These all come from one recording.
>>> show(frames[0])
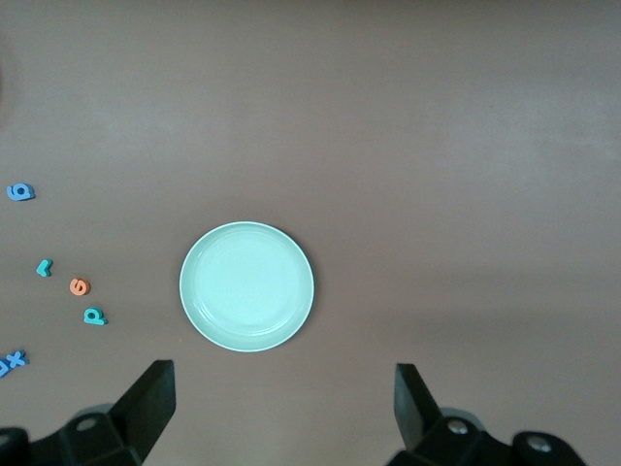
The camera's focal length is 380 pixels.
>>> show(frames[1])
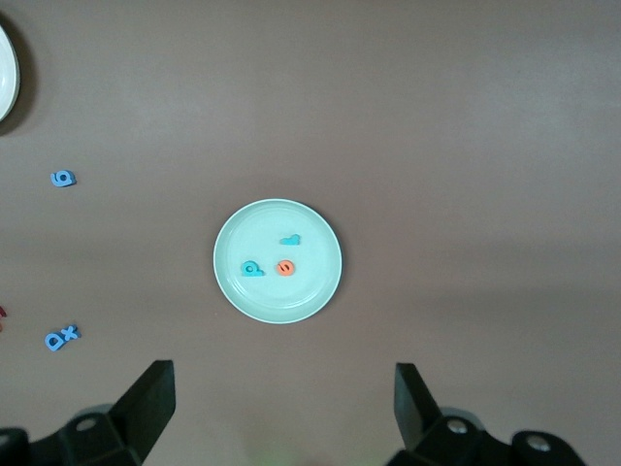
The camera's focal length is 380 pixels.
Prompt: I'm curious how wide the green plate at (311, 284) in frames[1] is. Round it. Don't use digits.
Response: twenty centimetres

